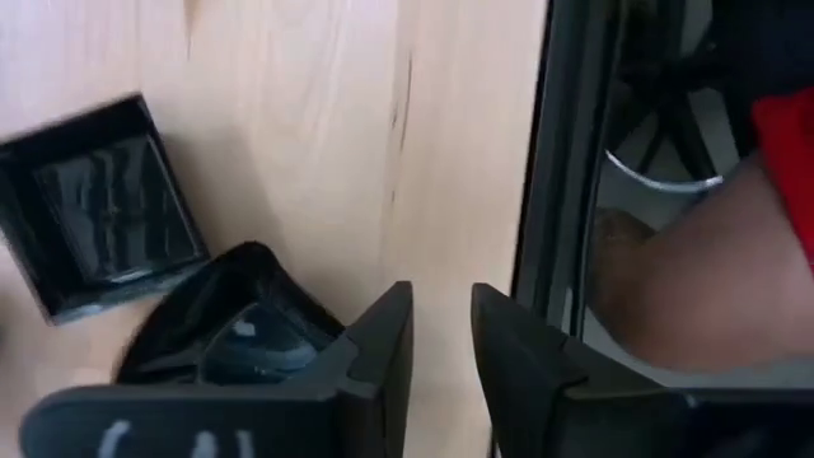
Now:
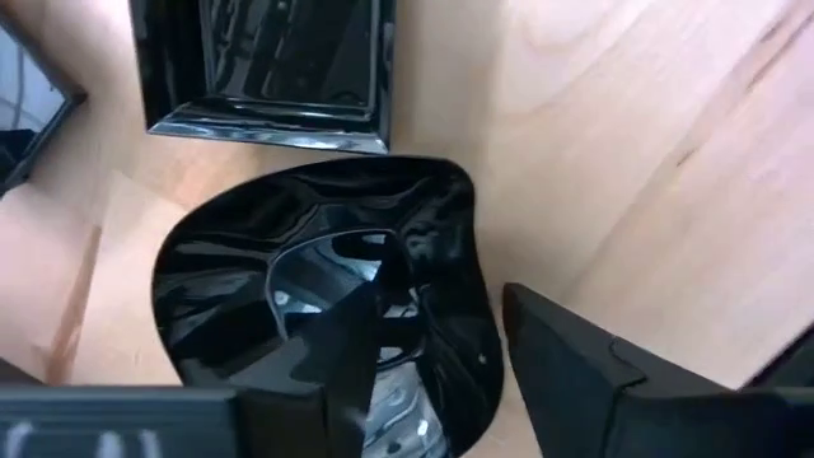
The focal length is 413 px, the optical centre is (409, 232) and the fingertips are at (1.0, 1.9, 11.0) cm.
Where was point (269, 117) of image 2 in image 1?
[137, 278]
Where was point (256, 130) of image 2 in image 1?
[130, 290]
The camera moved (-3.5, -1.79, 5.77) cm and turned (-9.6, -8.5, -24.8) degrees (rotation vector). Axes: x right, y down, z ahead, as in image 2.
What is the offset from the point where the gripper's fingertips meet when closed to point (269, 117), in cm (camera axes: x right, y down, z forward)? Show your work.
Match in image 1: (137, 278)
Lens distortion: small, but the point shifts too little to triangulate reliably
Estimated depth ≈ 10.2 cm
Right of the camera = (x − centre x) × depth / focal length = (269 − 409) × 10.2 / 413 = -3.5 cm
Down from the camera = (y − centre y) × depth / focal length = (117 − 232) × 10.2 / 413 = -2.8 cm
From the fingertips = (right, down, depth) − fingertips = (-3.5, -2.8, 10.2) − (1.0, 1.9, 11.0) = (-4.5, -4.7, -0.8) cm
If I closed now, would that point be between the fingertips? no
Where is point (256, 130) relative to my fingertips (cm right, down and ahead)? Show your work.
Match in image 1: (130, 290)
Lens distortion: small, but the point shifts too little to triangulate reliably
Estimated depth ≈ 9.8 cm
Right of the camera = (x − centre x) × depth / focal length = (256 − 409) × 9.8 / 413 = -3.6 cm
Down from the camera = (y − centre y) × depth / focal length = (130 − 232) × 9.8 / 413 = -2.4 cm
From the fingertips = (right, down, depth) − fingertips = (-3.6, -2.4, 9.8) − (1.0, 1.9, 11.0) = (-4.6, -4.3, -1.2) cm
If I closed now, would that point be between the fingertips? no
